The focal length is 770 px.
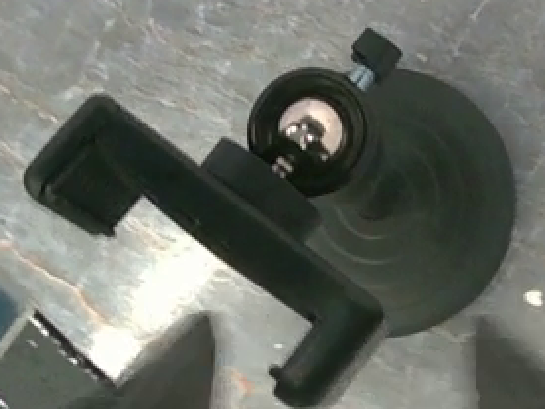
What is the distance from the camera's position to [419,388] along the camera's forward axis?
318 mm

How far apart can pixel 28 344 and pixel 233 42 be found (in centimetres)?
16.5

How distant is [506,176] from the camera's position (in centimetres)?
30.3

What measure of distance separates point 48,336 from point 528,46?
0.247 meters

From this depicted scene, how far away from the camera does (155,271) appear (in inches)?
13.78

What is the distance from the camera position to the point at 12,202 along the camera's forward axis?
0.370 m

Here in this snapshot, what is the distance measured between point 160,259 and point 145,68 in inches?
3.42

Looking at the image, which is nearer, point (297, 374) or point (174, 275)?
point (297, 374)

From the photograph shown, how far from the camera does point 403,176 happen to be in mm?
312

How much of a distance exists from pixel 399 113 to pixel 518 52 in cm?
5.8

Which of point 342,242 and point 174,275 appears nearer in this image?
point 342,242

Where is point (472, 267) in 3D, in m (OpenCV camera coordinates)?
(0.082, 0.026, 0.307)

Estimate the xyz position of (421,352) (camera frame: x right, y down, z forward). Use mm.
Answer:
(63, 62, 318)

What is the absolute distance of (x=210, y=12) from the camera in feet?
1.158

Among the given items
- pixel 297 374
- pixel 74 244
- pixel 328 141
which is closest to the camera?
pixel 297 374

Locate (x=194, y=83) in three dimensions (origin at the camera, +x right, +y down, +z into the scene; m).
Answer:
(-0.034, -0.054, 0.352)

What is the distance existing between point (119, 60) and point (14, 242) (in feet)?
0.316

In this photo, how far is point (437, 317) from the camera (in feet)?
1.031

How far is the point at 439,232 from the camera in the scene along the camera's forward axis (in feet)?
1.016

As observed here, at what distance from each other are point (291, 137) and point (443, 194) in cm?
16.0

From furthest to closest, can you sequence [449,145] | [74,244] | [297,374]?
[74,244] > [449,145] > [297,374]

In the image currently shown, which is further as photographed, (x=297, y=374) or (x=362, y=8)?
(x=362, y=8)

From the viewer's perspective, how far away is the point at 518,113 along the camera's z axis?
31.6 centimetres
